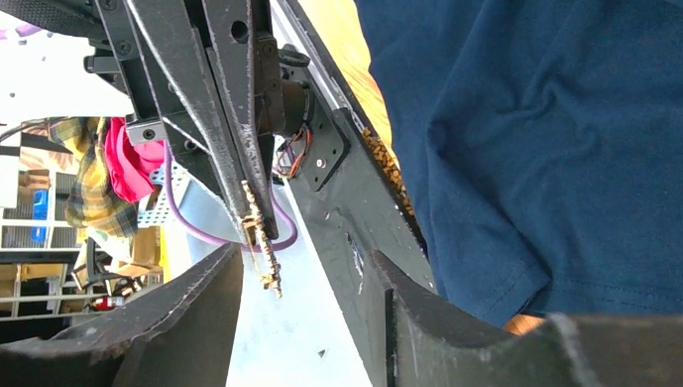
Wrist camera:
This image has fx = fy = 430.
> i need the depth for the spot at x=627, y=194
23.1 centimeters
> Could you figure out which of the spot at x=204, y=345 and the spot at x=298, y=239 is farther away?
the spot at x=298, y=239
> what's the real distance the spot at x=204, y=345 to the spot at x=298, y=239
38.4 centimeters
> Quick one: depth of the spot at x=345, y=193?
42.4 centimeters
